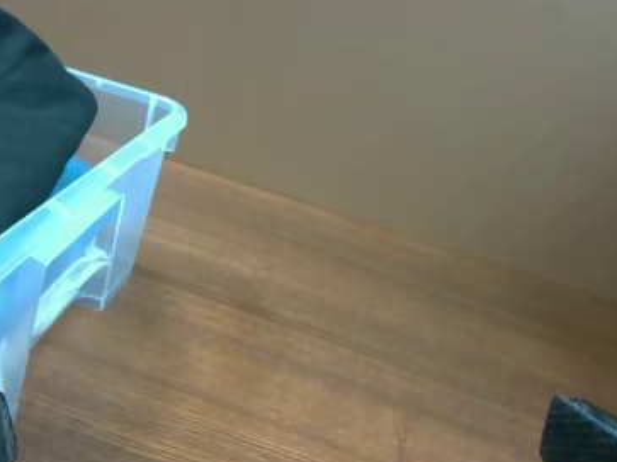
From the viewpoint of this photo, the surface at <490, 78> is 0.551 m away.
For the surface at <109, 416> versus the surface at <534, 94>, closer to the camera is the surface at <109, 416>.
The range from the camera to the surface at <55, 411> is 0.304 m.
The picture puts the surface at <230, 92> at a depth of 0.595 m.
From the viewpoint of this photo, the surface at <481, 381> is 0.444 m away.
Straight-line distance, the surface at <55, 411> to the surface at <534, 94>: 0.502 m.
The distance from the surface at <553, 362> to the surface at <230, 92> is 0.416 m.
